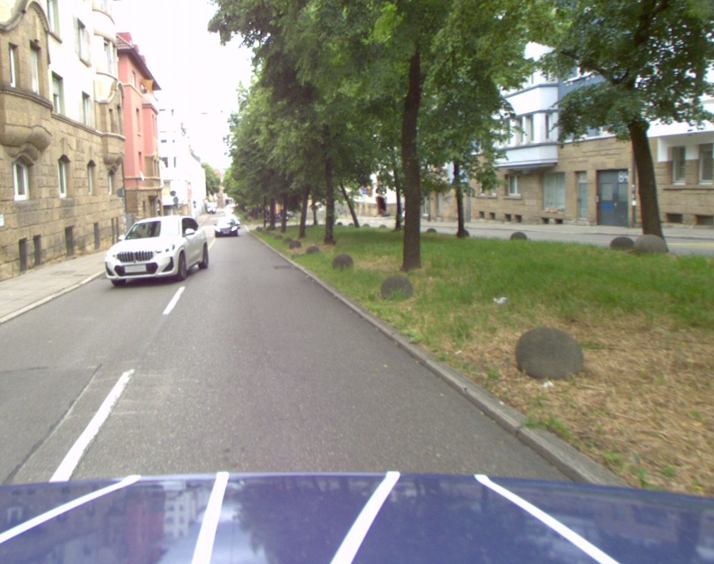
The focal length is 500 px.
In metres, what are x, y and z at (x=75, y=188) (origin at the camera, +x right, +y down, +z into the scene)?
(-11.52, -3.71, 18.23)

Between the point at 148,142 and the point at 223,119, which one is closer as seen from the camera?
the point at 223,119

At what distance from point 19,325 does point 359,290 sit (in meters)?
6.35

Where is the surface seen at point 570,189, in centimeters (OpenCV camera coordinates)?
(1087, -525, 3100)

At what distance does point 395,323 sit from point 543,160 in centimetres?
2674

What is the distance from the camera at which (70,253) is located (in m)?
18.4

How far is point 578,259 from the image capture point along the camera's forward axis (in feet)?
39.0

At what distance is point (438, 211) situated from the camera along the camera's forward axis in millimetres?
48352

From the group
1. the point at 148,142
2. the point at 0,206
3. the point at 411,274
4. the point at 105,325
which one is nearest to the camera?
the point at 105,325

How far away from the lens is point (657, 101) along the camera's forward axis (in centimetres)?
1111

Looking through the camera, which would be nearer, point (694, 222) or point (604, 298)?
point (604, 298)

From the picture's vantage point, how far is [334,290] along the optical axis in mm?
10381

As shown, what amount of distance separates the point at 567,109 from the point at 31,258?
14823 mm

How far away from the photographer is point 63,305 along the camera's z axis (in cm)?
974

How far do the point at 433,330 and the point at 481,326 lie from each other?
2.42 metres

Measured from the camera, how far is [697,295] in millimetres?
7482

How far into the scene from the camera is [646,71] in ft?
36.5

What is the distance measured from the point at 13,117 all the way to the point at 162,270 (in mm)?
6645

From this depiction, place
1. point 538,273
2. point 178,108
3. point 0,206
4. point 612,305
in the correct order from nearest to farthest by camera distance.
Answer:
1. point 612,305
2. point 538,273
3. point 0,206
4. point 178,108

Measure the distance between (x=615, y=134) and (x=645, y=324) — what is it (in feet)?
26.8

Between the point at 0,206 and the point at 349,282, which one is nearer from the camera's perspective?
the point at 349,282

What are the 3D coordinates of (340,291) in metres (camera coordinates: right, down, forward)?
(-0.44, 0.17, 10.26)

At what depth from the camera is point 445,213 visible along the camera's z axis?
46.5 metres
